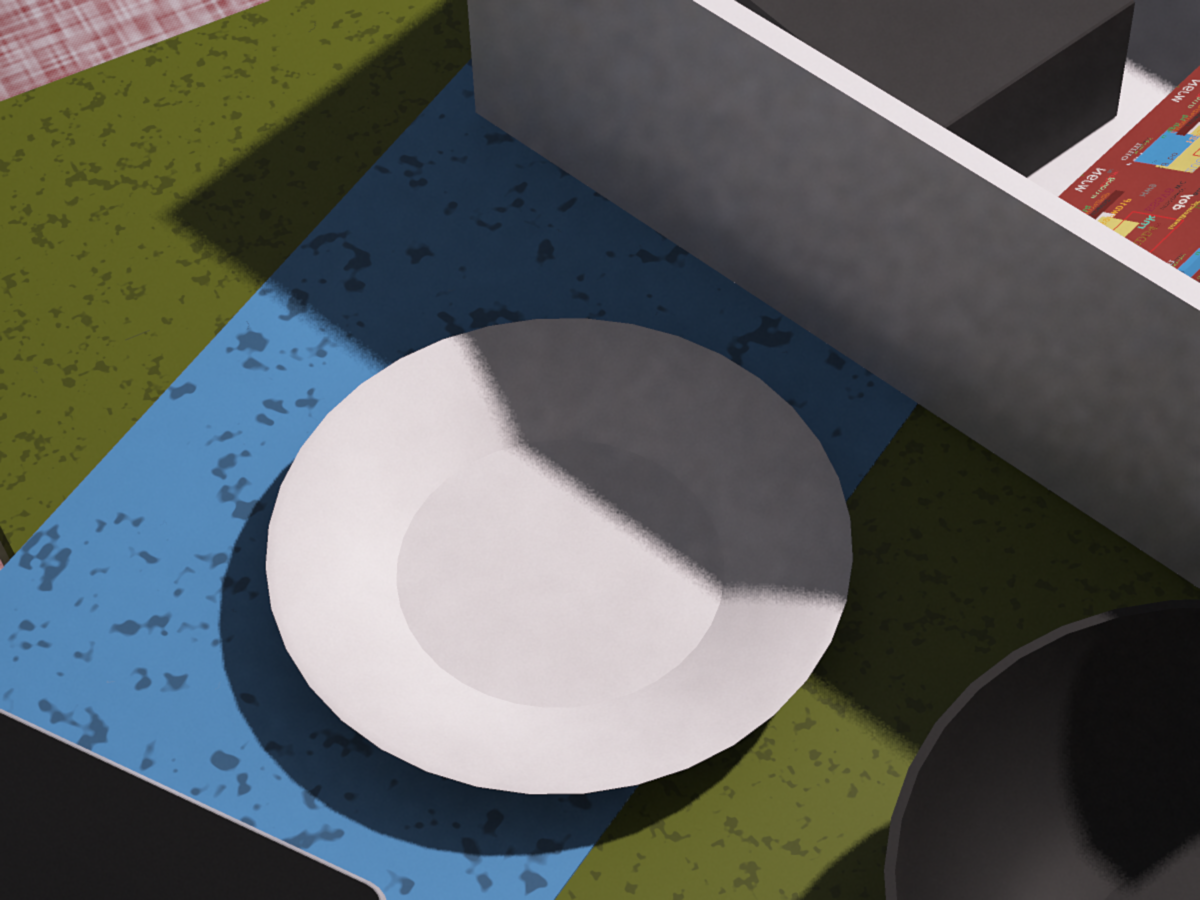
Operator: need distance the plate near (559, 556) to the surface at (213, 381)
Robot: 13.9 cm
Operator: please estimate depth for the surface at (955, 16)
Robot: 104.7 cm
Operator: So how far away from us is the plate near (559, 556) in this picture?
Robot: 98.2 cm
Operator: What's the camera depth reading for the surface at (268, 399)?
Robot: 102.9 cm
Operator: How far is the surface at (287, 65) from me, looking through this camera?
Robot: 112.5 cm
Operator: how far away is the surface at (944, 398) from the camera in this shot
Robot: 100.9 cm
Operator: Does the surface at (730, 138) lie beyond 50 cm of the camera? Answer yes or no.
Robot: yes
